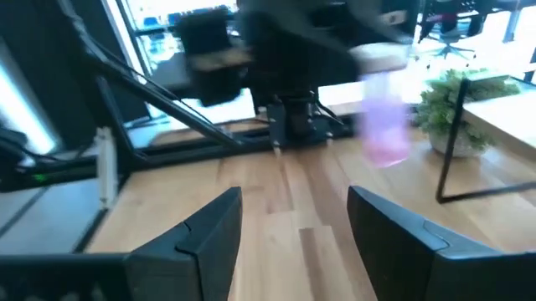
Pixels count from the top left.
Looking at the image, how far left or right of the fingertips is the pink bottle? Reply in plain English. About 0.052 metres to the right.
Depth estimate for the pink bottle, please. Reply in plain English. It's 0.155 metres away.
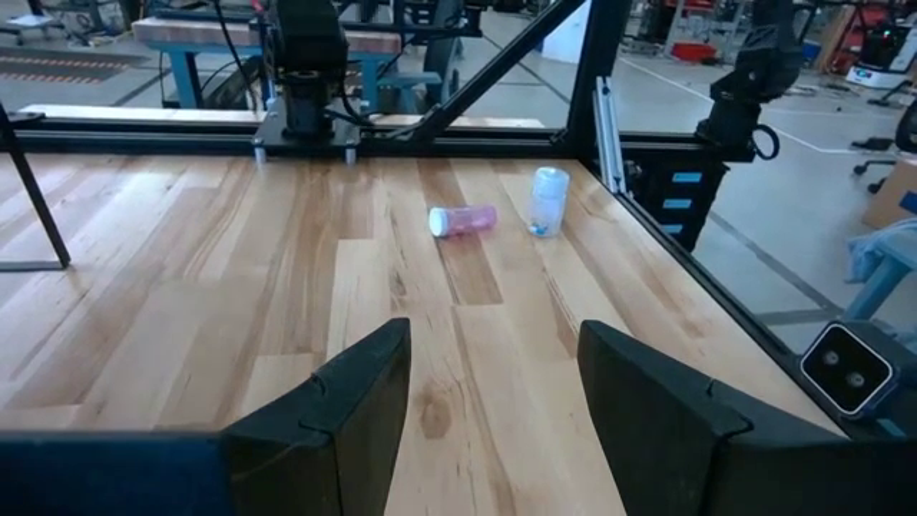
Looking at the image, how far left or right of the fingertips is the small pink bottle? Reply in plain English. About 0.019 metres to the left.
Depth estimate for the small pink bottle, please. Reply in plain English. It's 0.437 metres away.
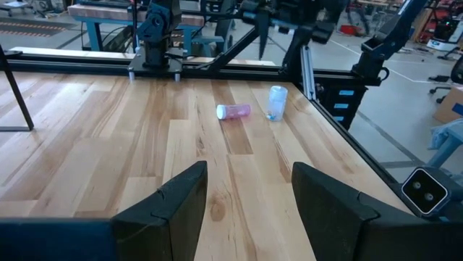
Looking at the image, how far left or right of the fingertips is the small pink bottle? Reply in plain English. About 0.019 metres to the left.
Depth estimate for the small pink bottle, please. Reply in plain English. It's 0.437 metres away.
